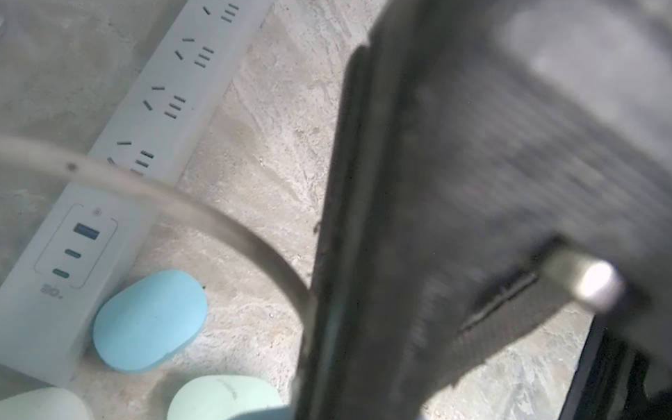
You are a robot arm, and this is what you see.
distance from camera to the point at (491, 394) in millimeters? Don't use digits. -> Three hundred one millimetres.
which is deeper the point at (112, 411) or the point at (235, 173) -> The point at (235, 173).
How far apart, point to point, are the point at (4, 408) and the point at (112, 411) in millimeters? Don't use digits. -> Fifty millimetres.
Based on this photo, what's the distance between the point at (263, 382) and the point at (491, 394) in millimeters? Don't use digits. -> One hundred fifty-three millimetres.
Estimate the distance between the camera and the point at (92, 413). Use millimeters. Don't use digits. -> Two hundred thirty-eight millimetres.
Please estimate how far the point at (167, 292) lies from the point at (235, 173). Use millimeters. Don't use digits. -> Ninety-six millimetres.
